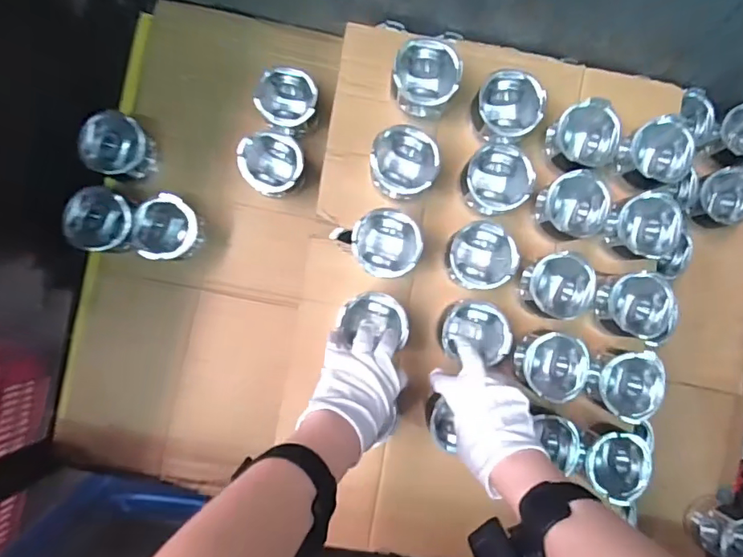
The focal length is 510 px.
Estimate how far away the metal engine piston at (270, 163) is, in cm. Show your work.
Opposite edges: (236, 163), (305, 163)
Real span ≈ 9.6 cm
Span in pixels = 305 - 236 = 69 px
Depth = focal length · real span / span in pixels = 510 · 9.6 / 69 = 71.0 cm
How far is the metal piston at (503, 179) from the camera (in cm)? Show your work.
Opposite edges: (462, 179), (535, 179)
Real span ≈ 9.3 cm
Span in pixels = 535 - 462 = 73 px
Depth = focal length · real span / span in pixels = 510 · 9.3 / 73 = 65.0 cm
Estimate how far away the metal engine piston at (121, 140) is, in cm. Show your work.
Opposite edges: (76, 145), (155, 145)
Real span ≈ 10.6 cm
Span in pixels = 155 - 76 = 79 px
Depth = focal length · real span / span in pixels = 510 · 10.6 / 79 = 68.4 cm
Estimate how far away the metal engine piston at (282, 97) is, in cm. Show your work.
Opposite edges: (294, 67), (294, 137)
Real span ≈ 9.8 cm
Span in pixels = 137 - 67 = 70 px
Depth = focal length · real span / span in pixels = 510 · 9.8 / 70 = 71.4 cm
